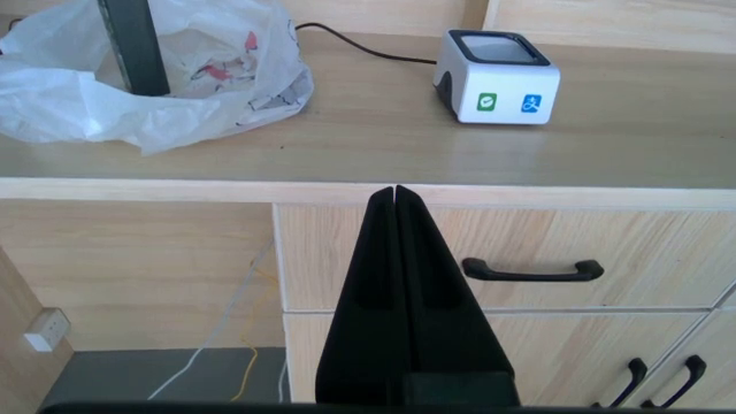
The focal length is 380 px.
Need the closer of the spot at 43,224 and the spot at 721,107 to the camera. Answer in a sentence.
Of the spot at 43,224 and the spot at 721,107, the lower depth value goes to the spot at 721,107.

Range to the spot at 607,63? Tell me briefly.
The spot at 607,63 sits 21.4 in from the camera.

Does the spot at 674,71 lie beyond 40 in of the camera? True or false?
False

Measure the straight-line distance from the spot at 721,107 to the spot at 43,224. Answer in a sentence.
The direct distance between the spot at 721,107 and the spot at 43,224 works out to 46.3 in.

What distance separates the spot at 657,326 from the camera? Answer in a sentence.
In camera coordinates, the spot at 657,326 has a depth of 16.1 in.

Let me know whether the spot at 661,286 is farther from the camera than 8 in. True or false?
True

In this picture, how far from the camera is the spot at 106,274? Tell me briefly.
The camera depth at the spot at 106,274 is 35.3 in.

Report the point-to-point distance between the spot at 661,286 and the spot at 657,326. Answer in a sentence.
The direct distance between the spot at 661,286 and the spot at 657,326 works out to 2.7 in.

